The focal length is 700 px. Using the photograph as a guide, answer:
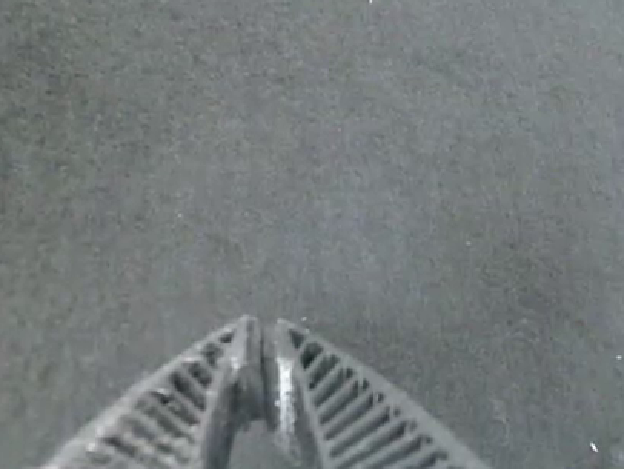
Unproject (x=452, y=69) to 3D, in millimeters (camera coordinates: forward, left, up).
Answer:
(213, -43, 50)

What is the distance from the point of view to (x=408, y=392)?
17.0 centimetres

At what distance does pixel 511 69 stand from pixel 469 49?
0.048 ft

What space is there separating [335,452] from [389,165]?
10.9 centimetres

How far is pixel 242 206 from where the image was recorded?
179mm

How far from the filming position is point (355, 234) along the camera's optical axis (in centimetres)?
18.4

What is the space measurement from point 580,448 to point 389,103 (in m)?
0.106

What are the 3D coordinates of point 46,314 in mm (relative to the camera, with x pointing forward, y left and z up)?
(158, 59, -18)

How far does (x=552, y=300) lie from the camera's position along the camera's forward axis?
0.191m

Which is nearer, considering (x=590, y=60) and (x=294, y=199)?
(x=294, y=199)

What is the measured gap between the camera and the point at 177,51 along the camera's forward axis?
0.192 m

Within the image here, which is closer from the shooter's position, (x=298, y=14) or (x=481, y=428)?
(x=481, y=428)

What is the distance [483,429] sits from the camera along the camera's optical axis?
0.172 meters

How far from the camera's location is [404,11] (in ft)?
0.714

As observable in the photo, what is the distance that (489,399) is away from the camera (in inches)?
6.89

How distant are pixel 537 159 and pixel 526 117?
0.047 ft

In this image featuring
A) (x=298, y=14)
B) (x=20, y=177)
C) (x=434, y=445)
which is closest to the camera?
(x=434, y=445)

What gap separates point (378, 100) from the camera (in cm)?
20.2

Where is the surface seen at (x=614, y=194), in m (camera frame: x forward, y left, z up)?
(0.210, -0.091, 0.012)

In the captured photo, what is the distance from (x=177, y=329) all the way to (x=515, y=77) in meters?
0.131

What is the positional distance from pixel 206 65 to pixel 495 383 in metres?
0.115

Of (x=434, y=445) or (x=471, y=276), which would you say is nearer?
(x=434, y=445)

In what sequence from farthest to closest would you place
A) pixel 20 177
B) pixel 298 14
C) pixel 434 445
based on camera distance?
pixel 298 14 → pixel 20 177 → pixel 434 445
